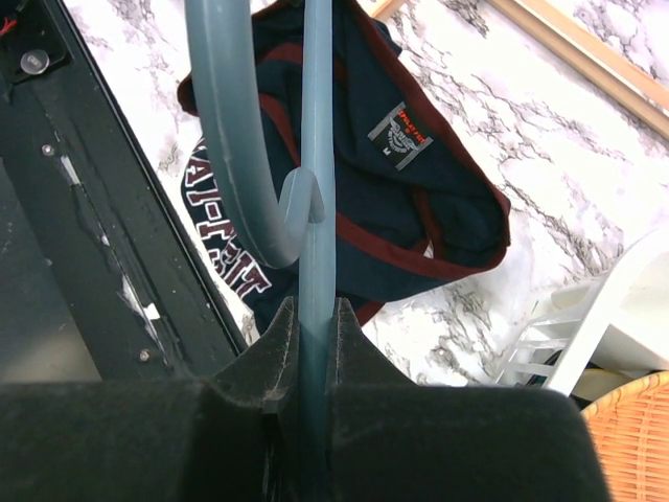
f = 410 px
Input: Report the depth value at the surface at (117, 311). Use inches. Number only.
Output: 15.6
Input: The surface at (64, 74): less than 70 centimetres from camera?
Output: yes
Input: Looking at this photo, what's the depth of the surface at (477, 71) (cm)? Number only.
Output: 43.2
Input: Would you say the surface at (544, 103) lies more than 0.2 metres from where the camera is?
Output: yes
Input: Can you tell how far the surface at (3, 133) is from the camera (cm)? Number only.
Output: 42.9
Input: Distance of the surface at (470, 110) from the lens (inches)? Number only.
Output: 16.7
